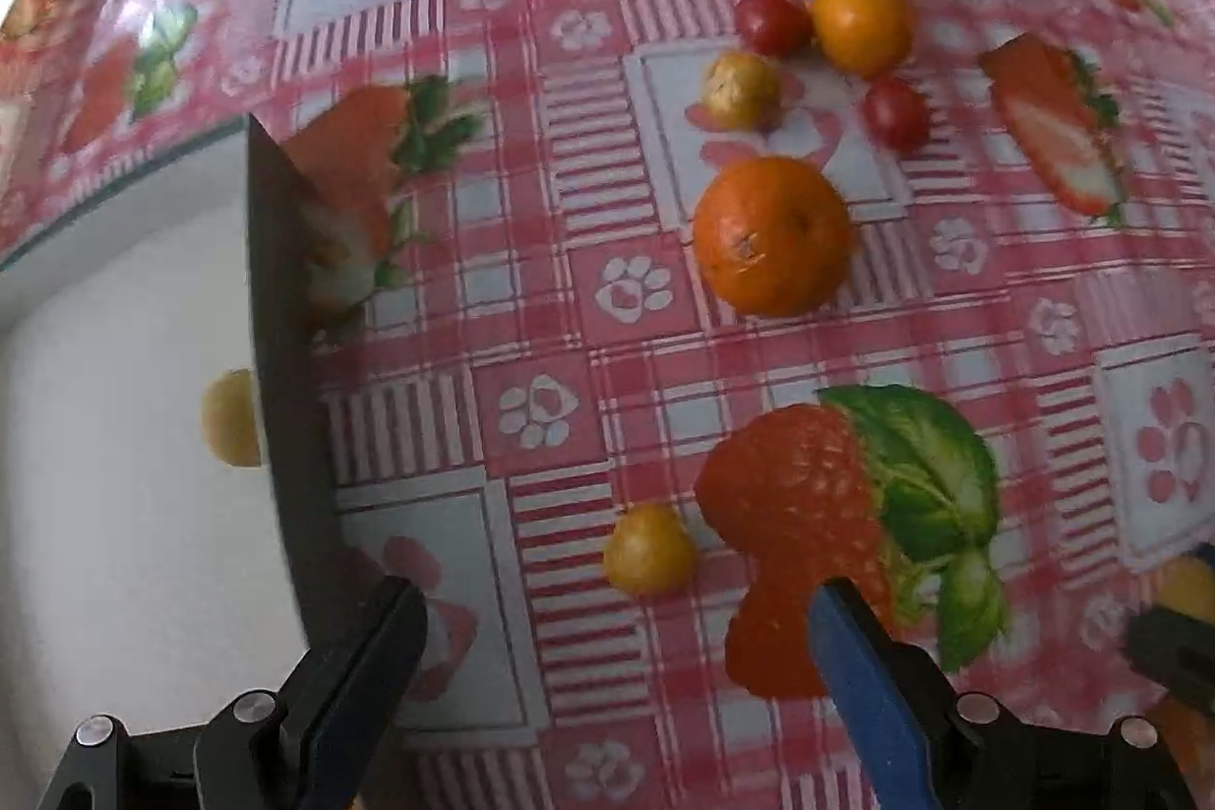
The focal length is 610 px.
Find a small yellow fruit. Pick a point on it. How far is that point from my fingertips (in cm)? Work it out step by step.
Where the fingertips would meet: pixel (615, 580), depth ~ 13.1 cm
Small yellow fruit: pixel (650, 556), depth ~ 13.3 cm
Ahead = object depth - fingertip depth = 13.3 - 13.1 = 0.2 cm
Right of the fingertips ~ 0.8 cm
Down from the fingertips ~ -0.5 cm
Straight-line distance = sqrt(ahead**2 + right**2 + down**2) = sqrt(0.2**2 + 0.8**2 + (-0.5)**2) = 1.0 cm
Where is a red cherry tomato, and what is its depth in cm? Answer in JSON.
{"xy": [896, 116], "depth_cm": 14.9}
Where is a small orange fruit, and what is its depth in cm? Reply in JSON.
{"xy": [770, 227], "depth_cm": 12.7}
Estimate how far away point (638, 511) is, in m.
0.138
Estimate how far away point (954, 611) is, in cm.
14.4
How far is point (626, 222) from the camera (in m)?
0.162
